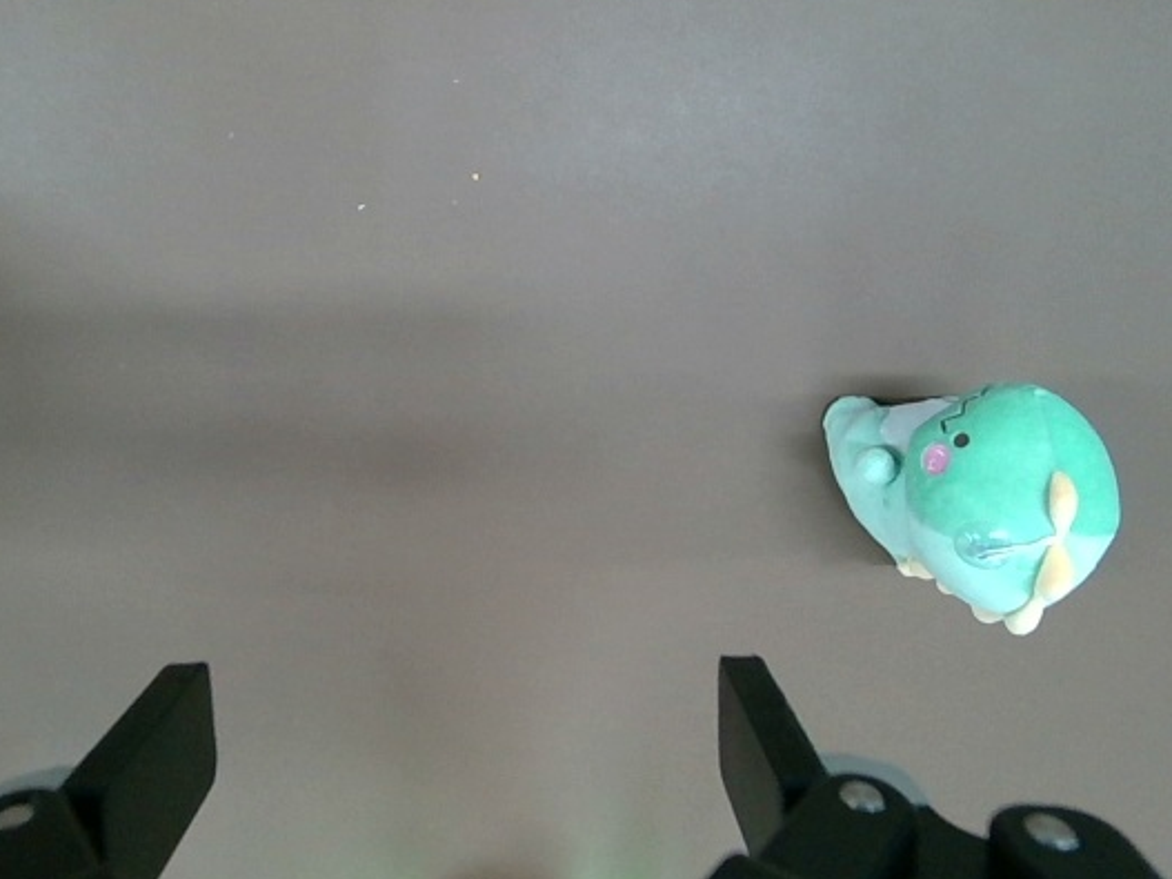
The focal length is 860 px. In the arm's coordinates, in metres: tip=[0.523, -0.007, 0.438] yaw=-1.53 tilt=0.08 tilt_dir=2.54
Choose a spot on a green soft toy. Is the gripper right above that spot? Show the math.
Green soft toy: pixel (990, 497)
Where the gripper would land: (531, 334)
Gap right in the image ~ 0.239 m
Gap up in the image ~ -0.062 m
Image right, in the arm's axes = (cos(yaw), sin(yaw)) = (cos(-1.53), sin(-1.53)) = (0.041, -0.999)
Image up, in the arm's axes = (-sin(yaw), cos(yaw)) = (0.999, 0.041)
Move = gap right * image right + gap up * image up = 0.239 * (0.041, -0.999) + (-0.062) * (0.999, 0.041) = (-0.052, -0.241) m
Target = tip + move = (0.523, -0.007) + (-0.052, -0.241) = (0.471, -0.248) m
Length of the move = sqrt((-0.052)**2 + (-0.241)**2) = 0.247 m
Lined up (within 0.02 m)? 0.247 >= 0.02, so no
